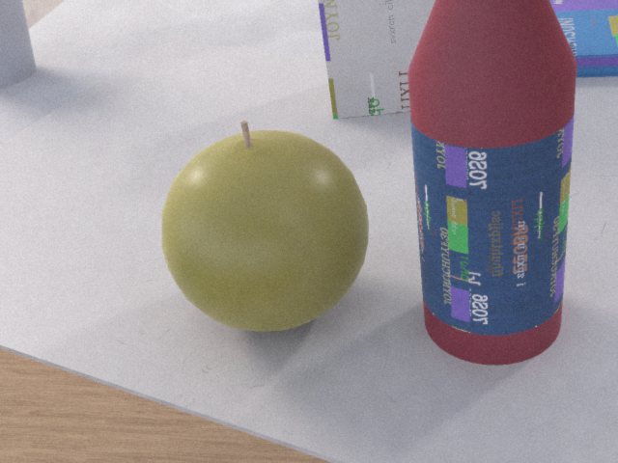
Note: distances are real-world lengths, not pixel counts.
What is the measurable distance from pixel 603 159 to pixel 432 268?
16.4cm

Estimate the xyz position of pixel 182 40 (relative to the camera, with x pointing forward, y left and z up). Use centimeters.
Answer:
(64.1, 10.4, 15.7)

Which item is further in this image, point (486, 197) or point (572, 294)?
point (572, 294)

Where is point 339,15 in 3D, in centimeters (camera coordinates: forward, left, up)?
(44.1, -1.7, 12.1)

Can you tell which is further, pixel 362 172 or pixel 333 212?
pixel 362 172

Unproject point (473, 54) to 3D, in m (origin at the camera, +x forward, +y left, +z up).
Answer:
(0.231, -0.048, 0.052)

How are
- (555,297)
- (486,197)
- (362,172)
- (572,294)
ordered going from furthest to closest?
(362,172) → (572,294) → (555,297) → (486,197)

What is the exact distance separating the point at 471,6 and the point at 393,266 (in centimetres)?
14.6

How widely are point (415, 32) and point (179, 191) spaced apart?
20.8cm

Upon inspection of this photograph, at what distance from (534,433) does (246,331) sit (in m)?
0.12

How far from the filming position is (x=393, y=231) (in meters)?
0.37

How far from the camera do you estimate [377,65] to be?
45.6 centimetres

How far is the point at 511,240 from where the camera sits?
0.26 meters

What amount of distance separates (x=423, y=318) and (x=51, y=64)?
44.2 cm

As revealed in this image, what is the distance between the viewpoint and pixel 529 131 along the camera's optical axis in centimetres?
23.8

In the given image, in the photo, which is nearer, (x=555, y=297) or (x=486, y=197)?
(x=486, y=197)

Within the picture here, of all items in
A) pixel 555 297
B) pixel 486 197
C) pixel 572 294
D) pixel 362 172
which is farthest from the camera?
pixel 362 172

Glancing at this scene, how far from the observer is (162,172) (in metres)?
0.45

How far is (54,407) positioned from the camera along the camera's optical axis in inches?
60.26

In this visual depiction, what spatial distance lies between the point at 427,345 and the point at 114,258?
165mm

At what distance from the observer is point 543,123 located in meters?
0.24

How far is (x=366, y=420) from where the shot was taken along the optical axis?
27.8cm

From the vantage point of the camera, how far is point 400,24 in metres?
0.44
